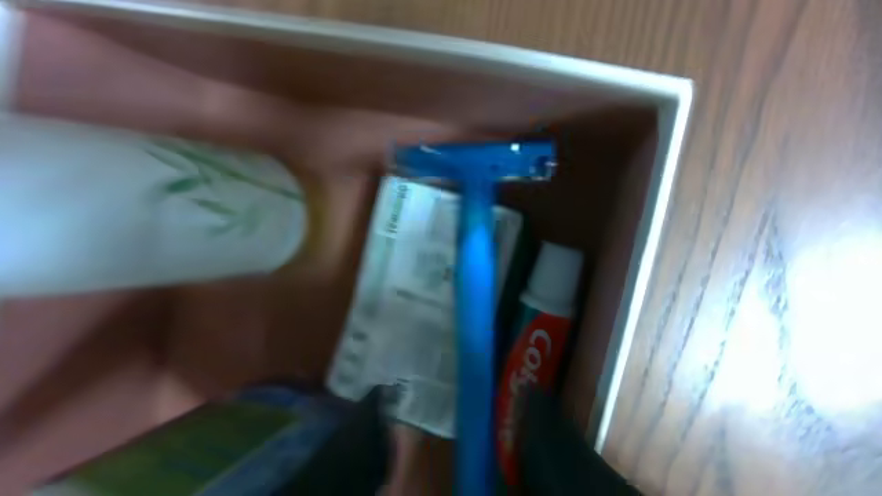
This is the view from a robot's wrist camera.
Query: Which way must the printed packet located at (407, 310) move to reach the white bamboo-print tube located at (139, 207), left or right?
Result: Left.
Query: Horizontally in the frame, is the hand to the right or left of the red toothpaste located at (538, 364)?
Result: Left.
Query: To get to the white bamboo-print tube located at (139, 207), what vertical direction in the photo does the red toothpaste located at (538, 364) need to move in?
Result: Up.
Query: On screen, relative to the white bamboo-print tube located at (139, 207), is the printed packet located at (407, 310) up or down?
Result: Down.
